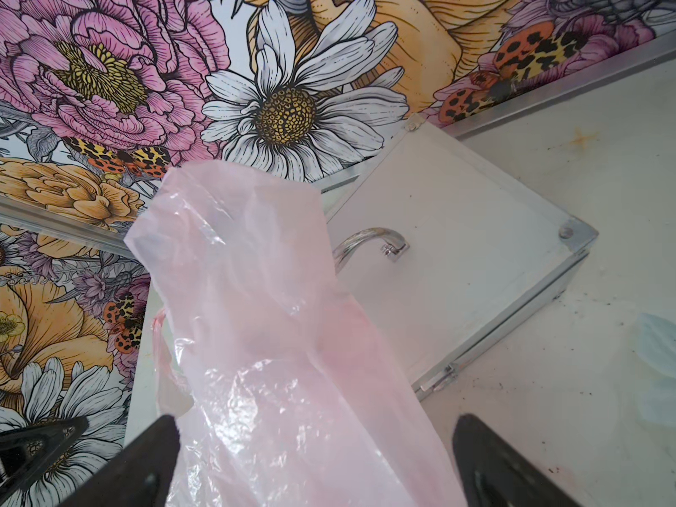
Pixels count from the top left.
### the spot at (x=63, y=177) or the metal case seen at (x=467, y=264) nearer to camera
metal case seen at (x=467, y=264)

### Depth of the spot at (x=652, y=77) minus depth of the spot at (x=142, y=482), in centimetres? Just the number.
25.1

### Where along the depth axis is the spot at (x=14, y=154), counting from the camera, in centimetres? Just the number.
42.2

